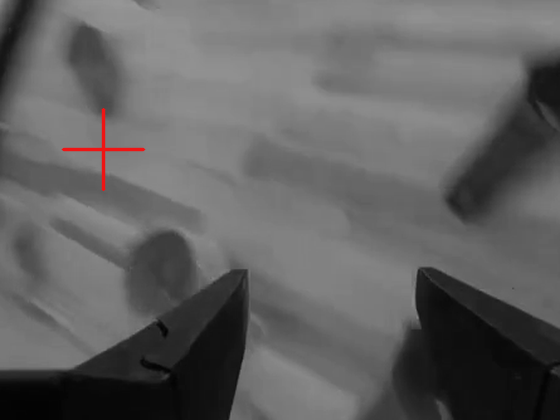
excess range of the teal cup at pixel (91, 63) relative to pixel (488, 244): 22.6 cm
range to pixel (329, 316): 31.3 cm
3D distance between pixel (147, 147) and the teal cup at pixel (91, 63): 14.0 cm
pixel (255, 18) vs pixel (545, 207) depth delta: 15.7 cm
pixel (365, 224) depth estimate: 31.4 cm
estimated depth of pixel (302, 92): 36.7 cm
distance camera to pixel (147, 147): 45.2 cm
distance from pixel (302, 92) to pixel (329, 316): 19.7 cm
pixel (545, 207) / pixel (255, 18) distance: 31.7 cm
